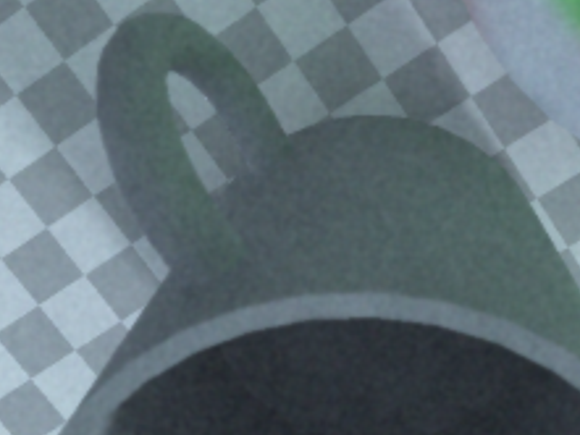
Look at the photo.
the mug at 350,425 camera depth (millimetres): 218
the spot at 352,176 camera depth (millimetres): 143
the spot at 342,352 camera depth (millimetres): 211
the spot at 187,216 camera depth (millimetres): 110
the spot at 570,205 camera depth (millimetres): 197
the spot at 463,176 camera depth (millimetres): 154
